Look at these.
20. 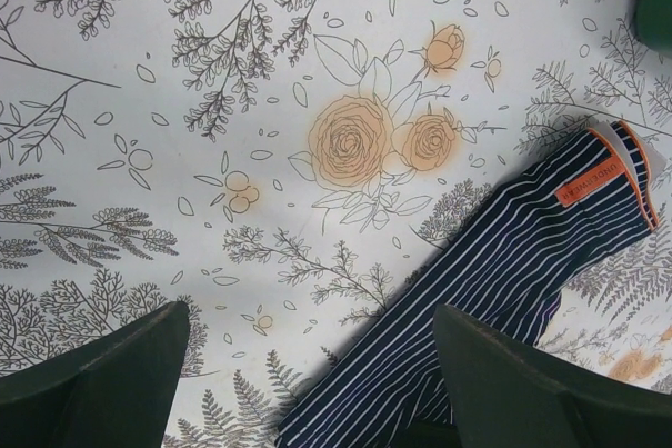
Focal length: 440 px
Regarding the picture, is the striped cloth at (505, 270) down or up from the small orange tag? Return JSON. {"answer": "down"}
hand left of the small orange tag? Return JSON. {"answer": true}
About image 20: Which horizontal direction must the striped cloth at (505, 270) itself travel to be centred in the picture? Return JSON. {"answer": "left"}
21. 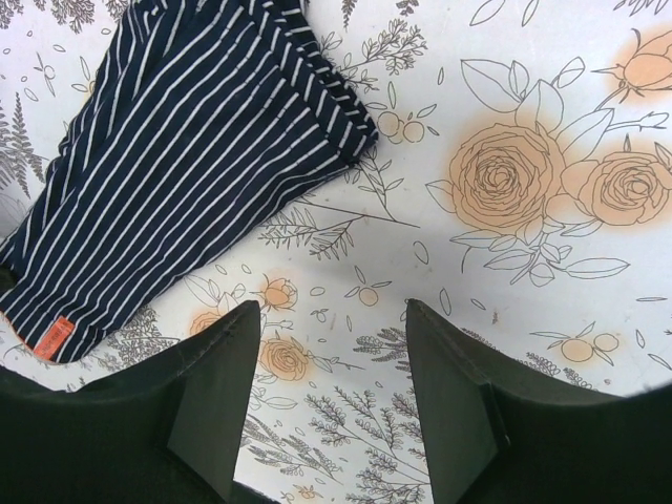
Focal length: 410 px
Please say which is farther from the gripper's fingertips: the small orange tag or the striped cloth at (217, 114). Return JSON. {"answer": "small orange tag"}
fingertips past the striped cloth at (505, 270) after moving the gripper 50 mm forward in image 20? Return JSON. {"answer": false}
